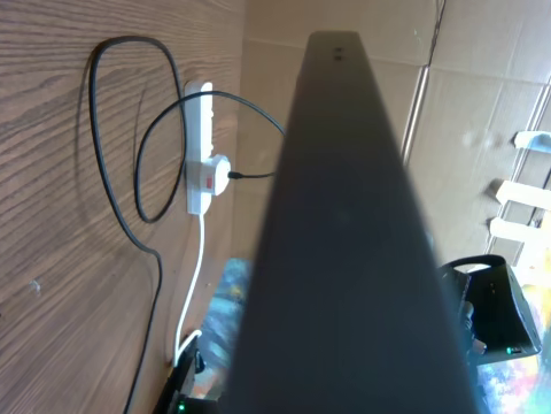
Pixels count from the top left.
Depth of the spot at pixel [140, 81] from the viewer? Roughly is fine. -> 387 millimeters
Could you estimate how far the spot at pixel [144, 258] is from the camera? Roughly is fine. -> 458 millimeters
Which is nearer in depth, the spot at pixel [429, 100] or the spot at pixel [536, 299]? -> the spot at pixel [429, 100]
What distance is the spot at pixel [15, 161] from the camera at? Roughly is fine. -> 237 millimeters
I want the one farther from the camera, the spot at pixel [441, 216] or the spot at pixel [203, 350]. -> the spot at pixel [441, 216]
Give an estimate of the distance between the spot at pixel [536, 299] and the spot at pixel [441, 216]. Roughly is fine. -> 452 millimeters
